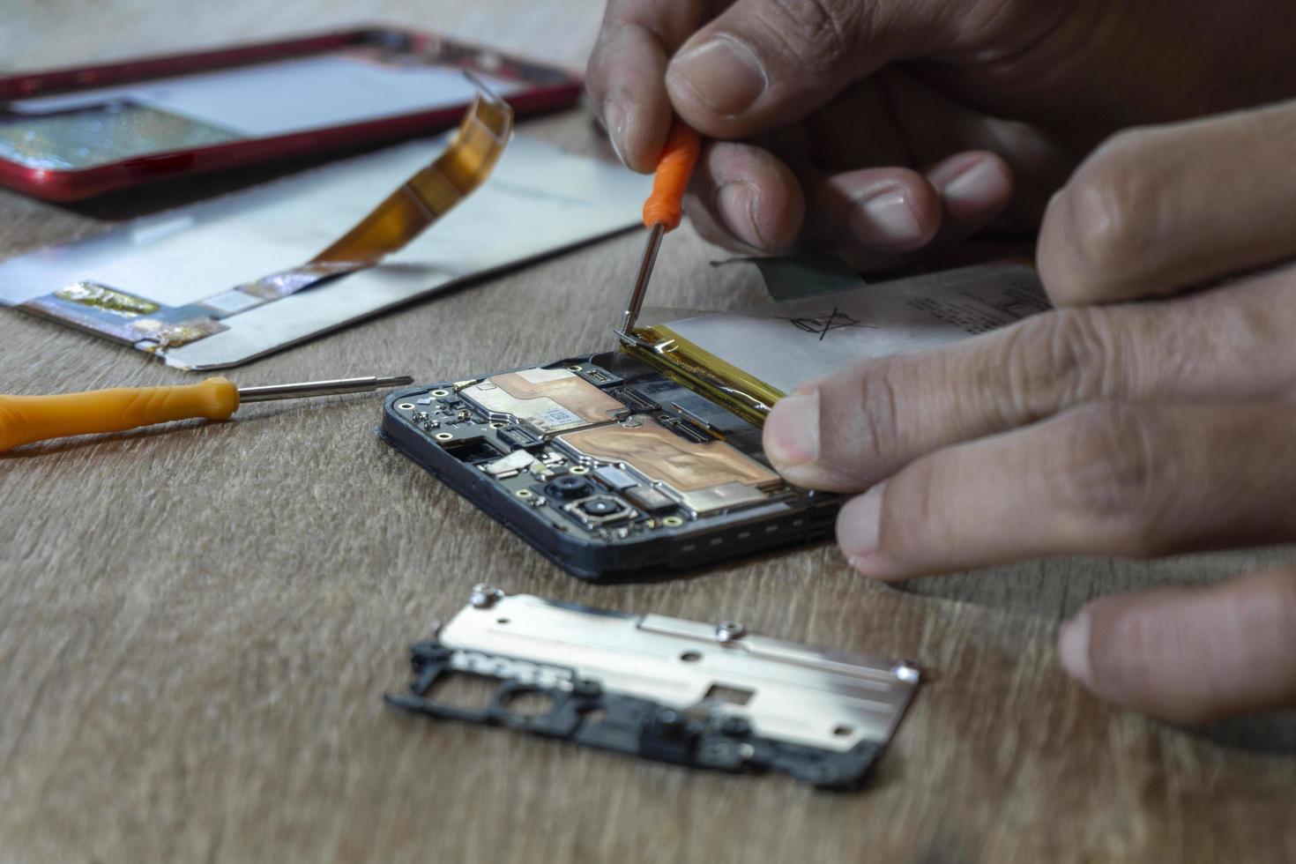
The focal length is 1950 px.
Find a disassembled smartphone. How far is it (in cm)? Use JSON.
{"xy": [677, 422], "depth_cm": 32.2}
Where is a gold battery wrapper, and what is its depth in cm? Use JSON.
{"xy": [703, 372], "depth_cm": 33.5}
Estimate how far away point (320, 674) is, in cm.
26.6
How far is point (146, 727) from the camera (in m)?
0.26
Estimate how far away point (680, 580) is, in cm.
28.7
